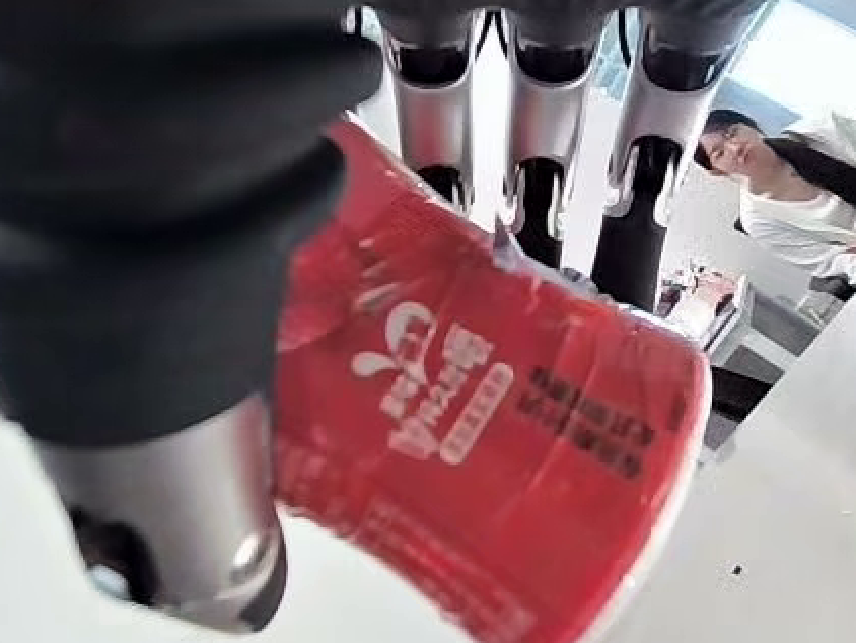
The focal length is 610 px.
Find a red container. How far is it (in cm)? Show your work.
Location: (485, 424)
Opposite edges: (357, 544), (539, 268)
Size in pixels = √((539 - 357)² + (544 - 268)²) = 331 px
Real size ≈ 5.0 cm
Distance = focal length · real size / size in pixels = 610 · 5.0 / 331 = 9.2 cm
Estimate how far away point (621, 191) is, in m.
0.15
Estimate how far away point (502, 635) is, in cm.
8.5
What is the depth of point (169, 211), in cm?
5.3
